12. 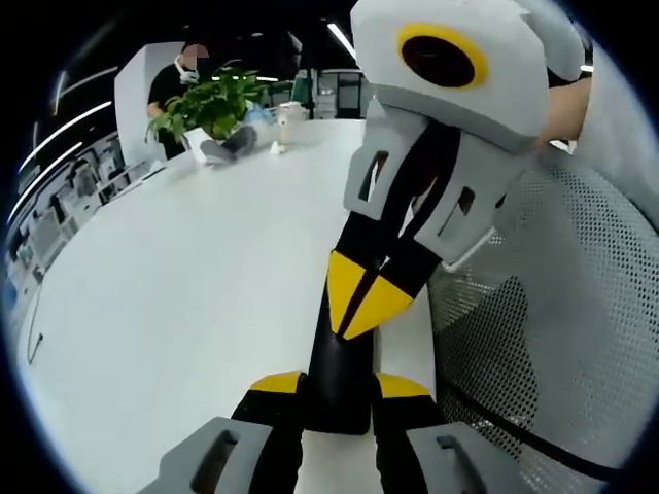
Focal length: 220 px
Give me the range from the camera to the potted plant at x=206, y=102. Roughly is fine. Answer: Approximately 0.38 metres.
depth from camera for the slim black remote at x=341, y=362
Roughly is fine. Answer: Somewhere near 0.12 metres.
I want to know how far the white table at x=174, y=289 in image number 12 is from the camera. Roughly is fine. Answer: 0.18 metres or so.
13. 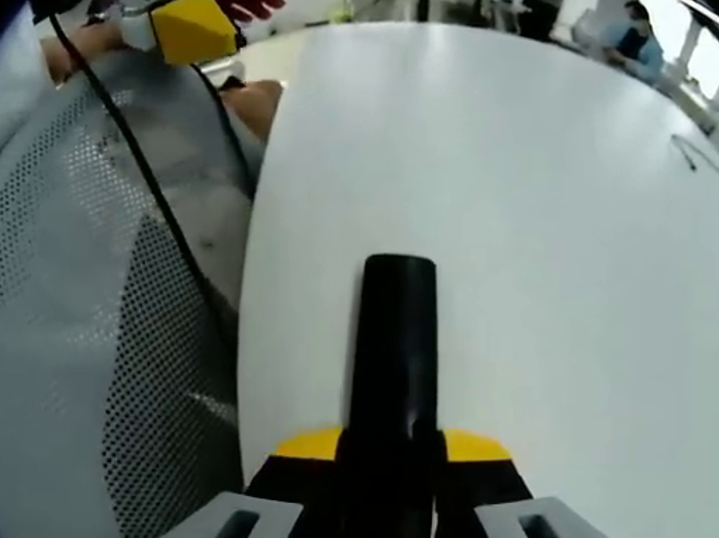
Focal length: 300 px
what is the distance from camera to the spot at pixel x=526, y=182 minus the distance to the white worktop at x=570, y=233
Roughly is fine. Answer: The spot at pixel x=526, y=182 is farther by 0.03 metres.
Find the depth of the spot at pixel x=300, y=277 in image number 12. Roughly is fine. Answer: It's about 0.19 metres away.
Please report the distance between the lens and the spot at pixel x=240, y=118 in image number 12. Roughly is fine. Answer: 0.49 metres or so.
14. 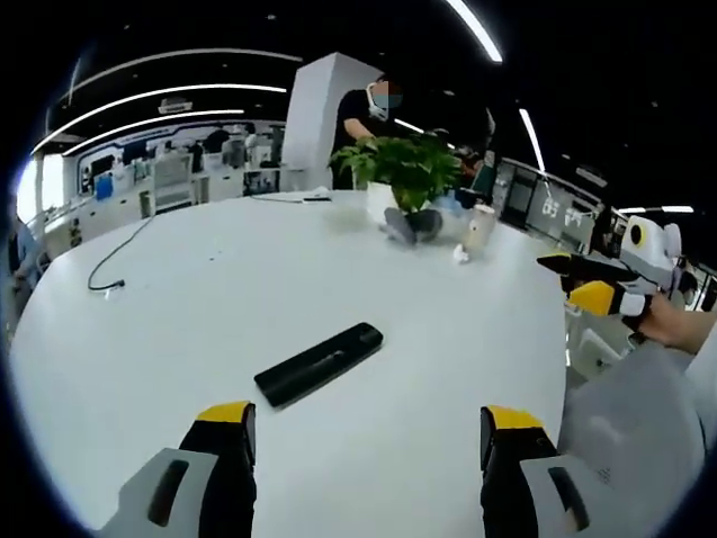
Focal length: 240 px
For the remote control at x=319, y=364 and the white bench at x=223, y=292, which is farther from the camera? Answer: The white bench is deeper.
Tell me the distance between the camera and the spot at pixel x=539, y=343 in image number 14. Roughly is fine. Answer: Looks like 0.30 metres.
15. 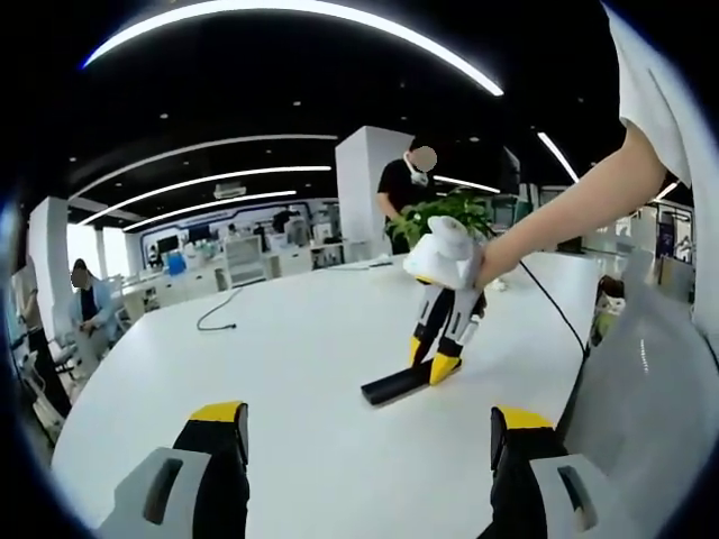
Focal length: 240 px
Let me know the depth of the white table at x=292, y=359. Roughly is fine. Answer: Depth: 0.39 metres.
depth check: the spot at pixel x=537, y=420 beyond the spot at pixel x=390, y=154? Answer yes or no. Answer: no
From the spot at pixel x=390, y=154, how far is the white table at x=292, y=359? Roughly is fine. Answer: The distance is about 3.25 metres.
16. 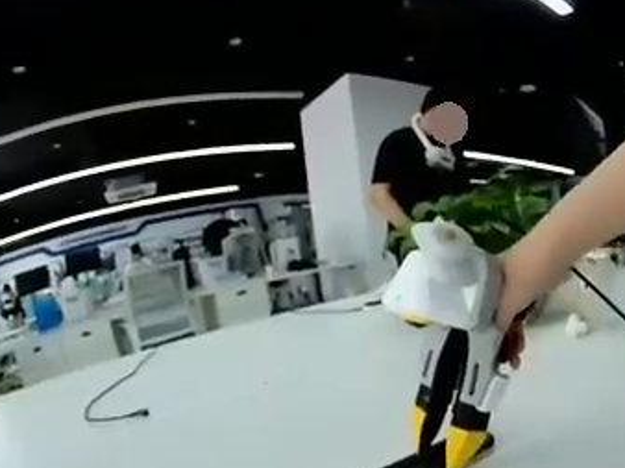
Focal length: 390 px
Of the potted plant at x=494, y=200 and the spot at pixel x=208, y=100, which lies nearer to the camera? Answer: The nearer one is the potted plant at x=494, y=200.
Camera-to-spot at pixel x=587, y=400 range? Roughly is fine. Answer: Approximately 0.34 metres.
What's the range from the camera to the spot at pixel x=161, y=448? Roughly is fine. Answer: That's 0.42 metres.
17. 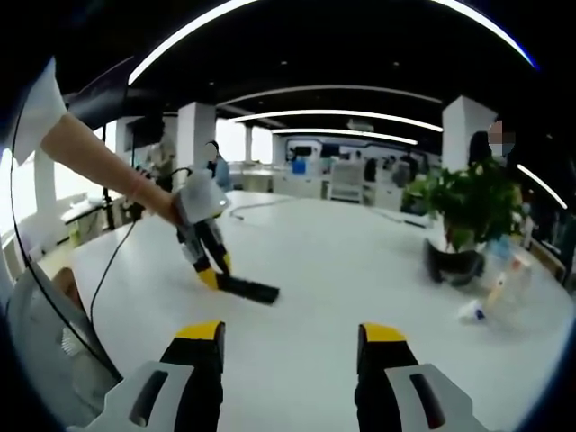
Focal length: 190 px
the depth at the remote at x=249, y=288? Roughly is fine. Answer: Looks like 0.33 metres.
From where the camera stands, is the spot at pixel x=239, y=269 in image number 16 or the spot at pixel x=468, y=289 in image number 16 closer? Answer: The closer one is the spot at pixel x=468, y=289 in image number 16.
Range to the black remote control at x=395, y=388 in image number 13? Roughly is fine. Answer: Depth: 0.11 metres.
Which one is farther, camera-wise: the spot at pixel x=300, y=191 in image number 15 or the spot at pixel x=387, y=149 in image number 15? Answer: The spot at pixel x=300, y=191 in image number 15 is the farther one.
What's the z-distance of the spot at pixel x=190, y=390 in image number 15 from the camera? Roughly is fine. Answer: Depth: 0.29 metres.
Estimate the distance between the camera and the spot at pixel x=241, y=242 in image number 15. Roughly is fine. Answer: Approximately 2.17 metres.
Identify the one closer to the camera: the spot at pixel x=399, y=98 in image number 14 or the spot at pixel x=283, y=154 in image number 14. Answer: That's the spot at pixel x=399, y=98 in image number 14.
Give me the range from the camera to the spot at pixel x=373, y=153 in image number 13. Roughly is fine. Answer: Roughly 0.22 metres from the viewpoint.
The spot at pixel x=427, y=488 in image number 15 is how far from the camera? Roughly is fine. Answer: It's roughly 0.15 metres from the lens.
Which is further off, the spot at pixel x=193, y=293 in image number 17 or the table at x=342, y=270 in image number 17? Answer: That would be the table at x=342, y=270 in image number 17.
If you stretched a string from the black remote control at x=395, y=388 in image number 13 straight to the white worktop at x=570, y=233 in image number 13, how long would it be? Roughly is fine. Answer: Around 0.16 metres.
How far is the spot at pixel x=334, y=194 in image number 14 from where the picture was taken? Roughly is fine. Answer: Estimated at 1.15 metres.
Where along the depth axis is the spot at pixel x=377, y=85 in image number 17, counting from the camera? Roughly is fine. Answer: Around 2.39 metres.
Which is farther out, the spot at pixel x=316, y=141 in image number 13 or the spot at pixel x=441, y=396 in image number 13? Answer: That would be the spot at pixel x=316, y=141 in image number 13.
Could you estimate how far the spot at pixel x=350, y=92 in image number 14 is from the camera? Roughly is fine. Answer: 1.25 metres from the camera.
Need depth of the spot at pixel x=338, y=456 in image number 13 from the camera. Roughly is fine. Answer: That's 0.08 metres.
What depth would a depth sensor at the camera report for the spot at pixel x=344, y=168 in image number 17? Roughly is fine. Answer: That's 2.35 metres.
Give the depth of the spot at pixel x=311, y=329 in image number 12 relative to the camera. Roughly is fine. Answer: Estimated at 0.15 metres.
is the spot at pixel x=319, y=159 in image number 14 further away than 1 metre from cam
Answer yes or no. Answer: yes
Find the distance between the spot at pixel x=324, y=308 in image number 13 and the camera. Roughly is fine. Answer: 0.15 metres or so.
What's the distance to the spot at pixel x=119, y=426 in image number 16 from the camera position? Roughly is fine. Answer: Depth: 0.51 metres.
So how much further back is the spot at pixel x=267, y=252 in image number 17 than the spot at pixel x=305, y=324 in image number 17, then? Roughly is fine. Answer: Around 0.22 metres deeper.
